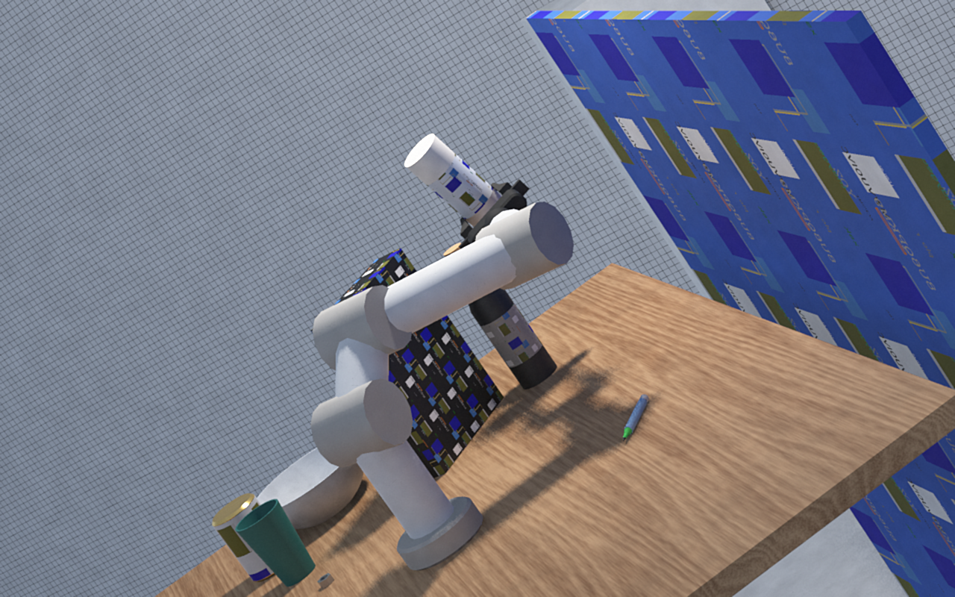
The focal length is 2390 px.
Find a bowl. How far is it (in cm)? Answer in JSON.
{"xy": [319, 497], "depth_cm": 344.4}
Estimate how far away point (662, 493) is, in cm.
277.5
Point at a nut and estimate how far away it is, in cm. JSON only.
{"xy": [325, 580], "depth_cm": 322.5}
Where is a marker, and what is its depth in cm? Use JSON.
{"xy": [636, 416], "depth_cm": 304.7}
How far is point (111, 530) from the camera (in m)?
6.744
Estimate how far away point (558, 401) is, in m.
3.332
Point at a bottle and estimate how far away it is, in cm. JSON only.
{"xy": [451, 179], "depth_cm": 334.1}
